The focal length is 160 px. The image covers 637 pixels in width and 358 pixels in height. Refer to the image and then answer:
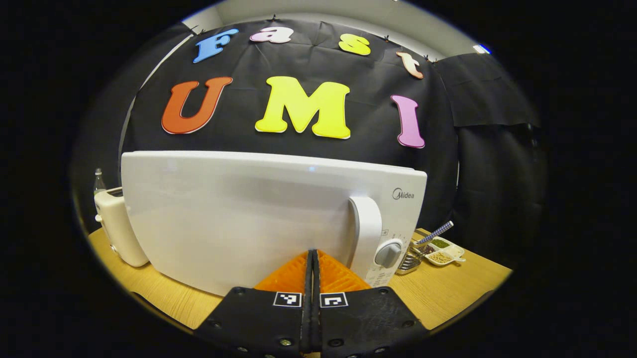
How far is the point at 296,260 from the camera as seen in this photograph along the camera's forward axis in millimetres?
122

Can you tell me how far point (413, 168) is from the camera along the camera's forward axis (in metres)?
0.61

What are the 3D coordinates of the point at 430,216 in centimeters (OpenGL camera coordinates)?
(59.8, -20.7, -65.8)

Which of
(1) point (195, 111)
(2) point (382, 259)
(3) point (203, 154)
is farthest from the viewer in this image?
(1) point (195, 111)

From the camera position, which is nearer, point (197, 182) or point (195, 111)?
point (197, 182)

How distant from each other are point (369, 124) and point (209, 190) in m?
0.59

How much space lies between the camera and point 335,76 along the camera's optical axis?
53.7 centimetres

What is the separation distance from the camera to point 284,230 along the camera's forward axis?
0.14 meters

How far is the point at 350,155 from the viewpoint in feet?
1.81

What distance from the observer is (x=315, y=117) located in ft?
1.74

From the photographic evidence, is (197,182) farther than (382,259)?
No

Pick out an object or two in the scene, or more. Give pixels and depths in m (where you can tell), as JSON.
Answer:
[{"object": "white toaster", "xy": [116, 226]}, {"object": "green-labelled bottle", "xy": [98, 179]}, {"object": "upright handle", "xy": [366, 231], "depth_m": 0.117}, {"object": "wire utensil rack", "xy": [410, 260]}, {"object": "white microwave", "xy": [239, 214], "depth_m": 0.127}]

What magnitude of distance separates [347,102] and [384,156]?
0.937 ft

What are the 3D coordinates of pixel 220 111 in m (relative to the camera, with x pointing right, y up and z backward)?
(-0.353, 0.292, -0.456)

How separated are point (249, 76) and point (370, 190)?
67.0cm

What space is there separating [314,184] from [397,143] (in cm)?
59.0

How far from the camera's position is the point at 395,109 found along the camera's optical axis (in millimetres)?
574

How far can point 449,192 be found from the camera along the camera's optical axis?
67.2 centimetres
